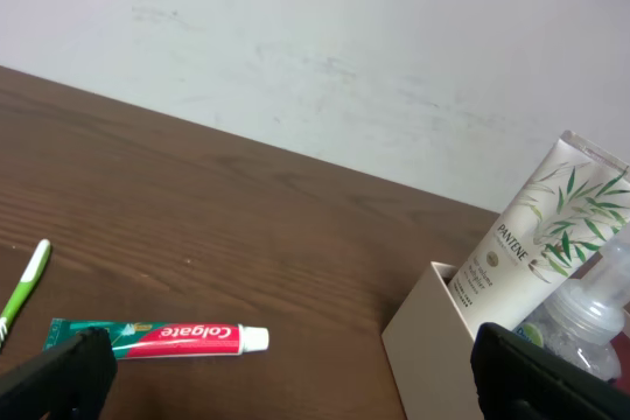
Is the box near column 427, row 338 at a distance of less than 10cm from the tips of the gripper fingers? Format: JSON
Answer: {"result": false}
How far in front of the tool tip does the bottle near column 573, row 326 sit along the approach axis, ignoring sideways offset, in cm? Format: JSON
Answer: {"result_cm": 11.1}
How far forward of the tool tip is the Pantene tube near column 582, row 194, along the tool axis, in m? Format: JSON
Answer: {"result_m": 0.119}
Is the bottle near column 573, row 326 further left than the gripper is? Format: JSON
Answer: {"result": false}
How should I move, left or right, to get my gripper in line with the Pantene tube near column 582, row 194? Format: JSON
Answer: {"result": "right"}
